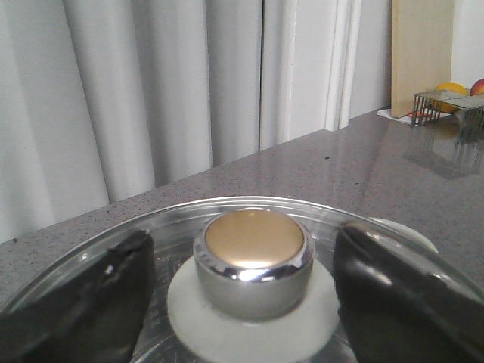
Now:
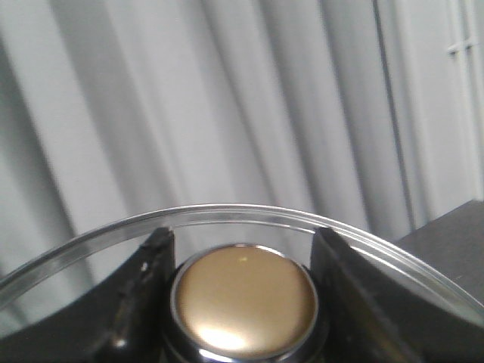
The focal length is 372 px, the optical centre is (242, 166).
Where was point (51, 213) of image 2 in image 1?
out of view
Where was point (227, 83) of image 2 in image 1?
out of view
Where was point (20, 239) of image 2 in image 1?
out of view
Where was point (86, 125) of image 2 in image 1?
out of view
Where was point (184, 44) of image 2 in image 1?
out of view
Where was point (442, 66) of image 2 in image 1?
out of view
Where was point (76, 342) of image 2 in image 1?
on the gripper
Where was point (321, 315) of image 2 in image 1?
on the gripper
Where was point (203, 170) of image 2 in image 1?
out of view
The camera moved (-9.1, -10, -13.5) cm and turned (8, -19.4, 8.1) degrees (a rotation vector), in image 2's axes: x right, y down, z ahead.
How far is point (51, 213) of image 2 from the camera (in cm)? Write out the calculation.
Same point in image 1: out of view, so can't triangulate
Estimated depth ≈ 52.9 cm
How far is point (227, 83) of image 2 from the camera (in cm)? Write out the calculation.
Same point in image 1: out of view, so can't triangulate
Estimated depth ≈ 58.2 cm
